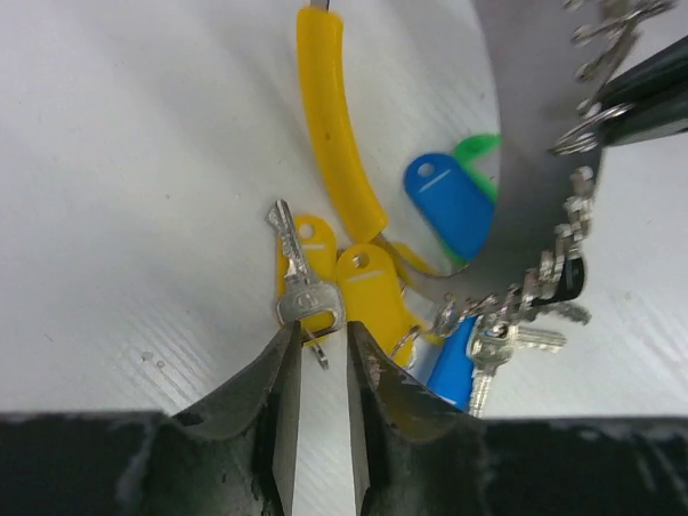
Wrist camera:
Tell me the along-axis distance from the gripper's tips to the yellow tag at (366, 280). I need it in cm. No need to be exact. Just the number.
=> 2
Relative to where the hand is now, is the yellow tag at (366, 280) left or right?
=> right
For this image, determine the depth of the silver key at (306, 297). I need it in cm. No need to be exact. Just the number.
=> 16
